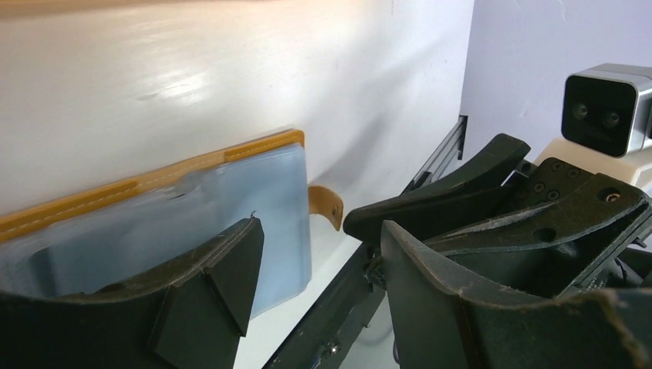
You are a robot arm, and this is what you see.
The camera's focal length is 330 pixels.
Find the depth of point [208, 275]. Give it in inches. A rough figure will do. About 3 in
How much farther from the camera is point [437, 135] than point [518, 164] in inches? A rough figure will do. About 12 in
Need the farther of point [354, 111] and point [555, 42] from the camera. Point [555, 42]
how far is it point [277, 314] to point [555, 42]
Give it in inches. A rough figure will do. About 21 in
